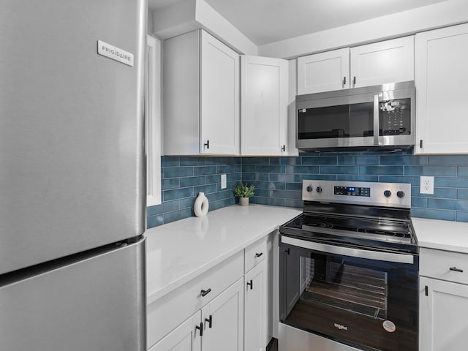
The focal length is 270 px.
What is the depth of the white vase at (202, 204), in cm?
215.4
